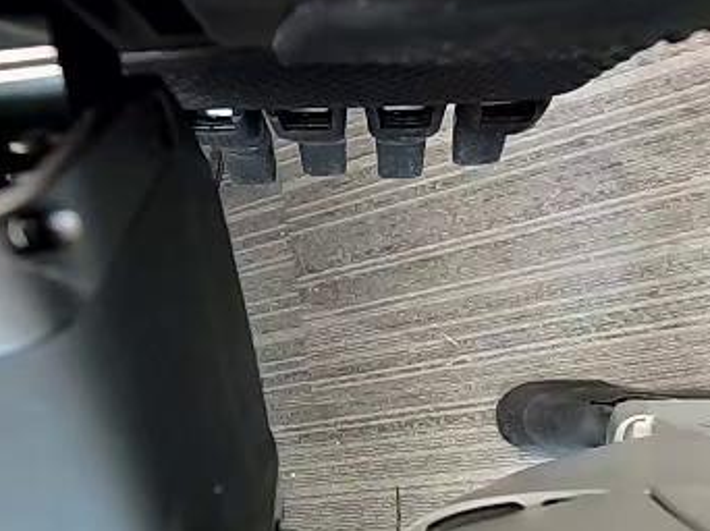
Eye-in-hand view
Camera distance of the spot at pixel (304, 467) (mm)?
It's 707 mm away.

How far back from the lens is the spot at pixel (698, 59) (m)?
Looks like 0.583 m.

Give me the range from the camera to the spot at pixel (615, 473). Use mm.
It's 100 mm away.

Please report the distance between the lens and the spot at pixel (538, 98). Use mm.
100 mm from the camera.

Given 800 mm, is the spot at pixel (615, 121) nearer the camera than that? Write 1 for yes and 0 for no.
1

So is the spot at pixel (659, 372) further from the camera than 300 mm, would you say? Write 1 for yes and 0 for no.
1

